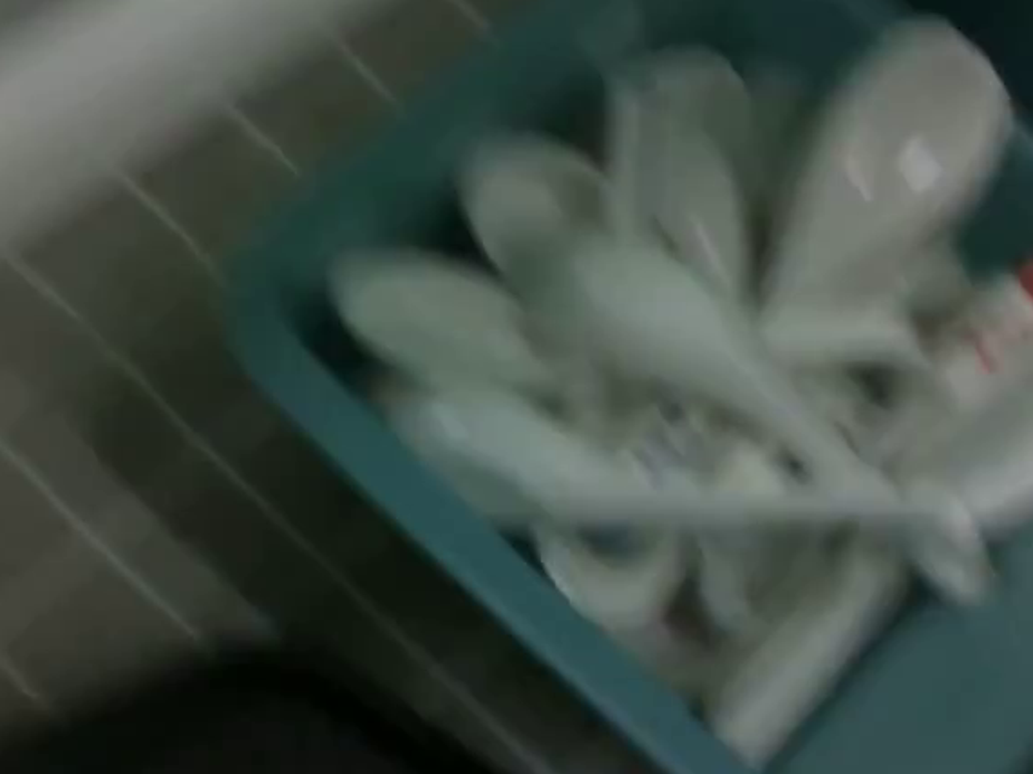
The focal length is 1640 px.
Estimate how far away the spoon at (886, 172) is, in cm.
43.4
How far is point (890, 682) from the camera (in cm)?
43.4
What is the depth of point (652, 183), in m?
0.431
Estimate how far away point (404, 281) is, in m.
0.403
